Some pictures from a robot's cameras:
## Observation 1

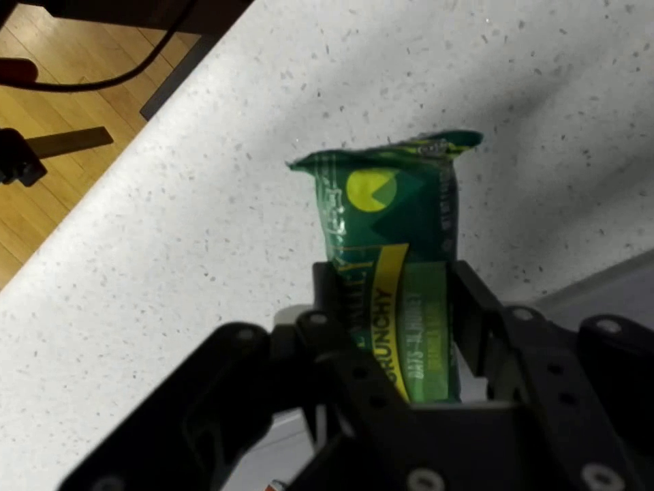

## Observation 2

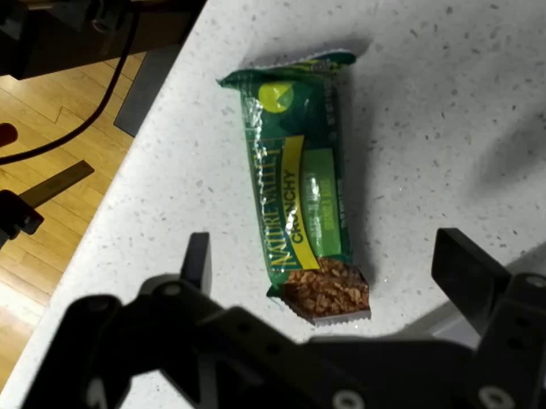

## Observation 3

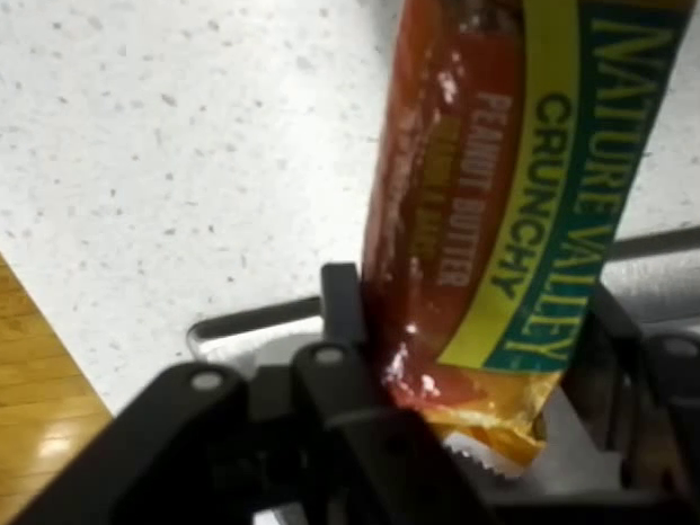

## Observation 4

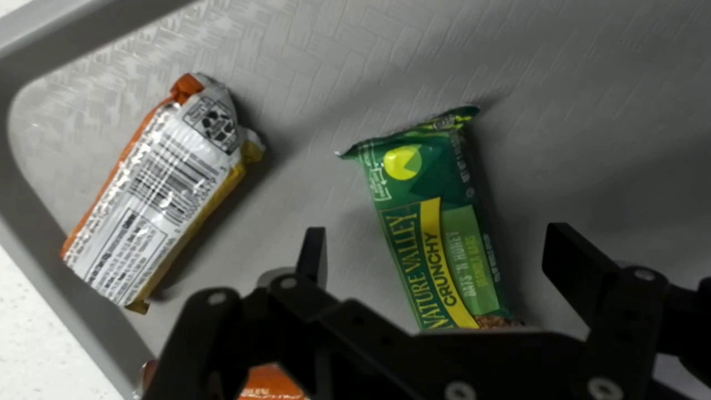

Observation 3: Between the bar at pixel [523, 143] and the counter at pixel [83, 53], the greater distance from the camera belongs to the counter.
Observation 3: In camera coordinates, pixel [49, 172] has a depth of 22.8 centimetres.
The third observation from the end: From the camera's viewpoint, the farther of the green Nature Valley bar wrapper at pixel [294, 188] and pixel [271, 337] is the green Nature Valley bar wrapper at pixel [294, 188].
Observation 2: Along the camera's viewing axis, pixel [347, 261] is 20.1 centimetres out.
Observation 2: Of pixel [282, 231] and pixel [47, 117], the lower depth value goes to pixel [282, 231].
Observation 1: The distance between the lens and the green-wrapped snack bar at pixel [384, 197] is 15.1 centimetres.
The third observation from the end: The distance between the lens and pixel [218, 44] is 18.2 centimetres.
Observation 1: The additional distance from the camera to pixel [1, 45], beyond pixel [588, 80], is 92.0 centimetres.
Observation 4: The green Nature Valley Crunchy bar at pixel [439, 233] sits 16.5 centimetres from the camera.
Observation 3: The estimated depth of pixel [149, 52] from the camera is 20.2 centimetres.
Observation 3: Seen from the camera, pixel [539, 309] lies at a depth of 13.7 centimetres.
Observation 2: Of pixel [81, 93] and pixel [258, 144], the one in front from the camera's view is pixel [258, 144].
